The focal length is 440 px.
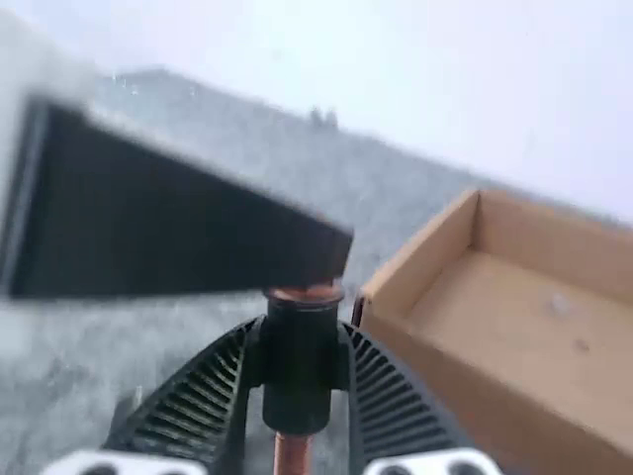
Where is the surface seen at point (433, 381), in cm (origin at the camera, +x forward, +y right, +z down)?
(17.4, 4.2, 5.6)

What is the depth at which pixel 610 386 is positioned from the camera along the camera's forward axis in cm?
21.8

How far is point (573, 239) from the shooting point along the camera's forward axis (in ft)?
0.929

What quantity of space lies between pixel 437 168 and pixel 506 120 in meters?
0.073

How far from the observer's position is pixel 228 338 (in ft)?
0.354

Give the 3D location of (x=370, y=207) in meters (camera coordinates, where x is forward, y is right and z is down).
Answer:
(0.346, 0.034, -0.024)

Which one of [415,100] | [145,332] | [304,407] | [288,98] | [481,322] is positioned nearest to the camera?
[304,407]

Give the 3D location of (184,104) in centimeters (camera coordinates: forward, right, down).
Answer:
(51.6, -16.4, -15.4)

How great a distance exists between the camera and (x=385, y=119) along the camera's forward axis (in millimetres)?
457

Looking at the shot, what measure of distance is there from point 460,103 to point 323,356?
13.88 inches

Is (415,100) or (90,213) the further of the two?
(415,100)

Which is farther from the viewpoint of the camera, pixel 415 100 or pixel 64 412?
pixel 415 100

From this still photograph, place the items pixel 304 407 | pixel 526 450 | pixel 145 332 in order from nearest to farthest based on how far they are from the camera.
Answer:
pixel 304 407
pixel 526 450
pixel 145 332

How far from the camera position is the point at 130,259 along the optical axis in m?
0.063

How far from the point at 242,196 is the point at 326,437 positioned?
128 millimetres

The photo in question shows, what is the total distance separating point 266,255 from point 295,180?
283 mm

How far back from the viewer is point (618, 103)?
1.114 feet

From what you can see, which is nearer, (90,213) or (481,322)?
(90,213)

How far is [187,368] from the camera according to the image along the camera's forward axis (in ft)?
0.315

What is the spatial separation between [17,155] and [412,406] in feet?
0.251

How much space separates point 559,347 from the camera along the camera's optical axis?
0.240m

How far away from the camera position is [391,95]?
0.444 metres

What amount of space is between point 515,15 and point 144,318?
1.161ft
